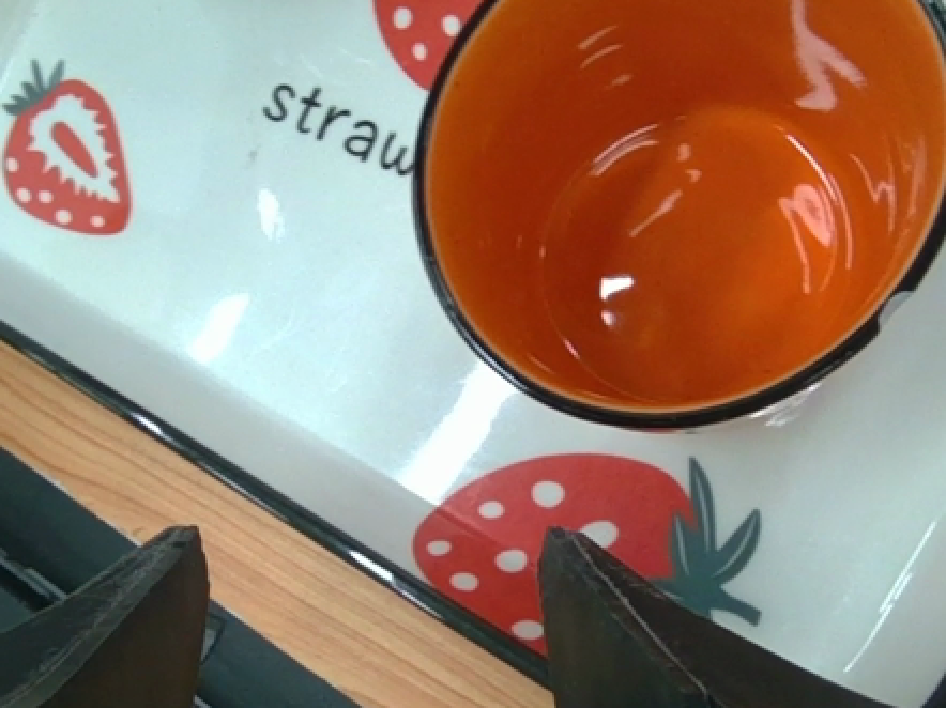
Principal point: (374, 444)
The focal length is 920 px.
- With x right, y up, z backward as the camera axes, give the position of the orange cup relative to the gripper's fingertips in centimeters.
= [7.9, 8.6, -7.5]
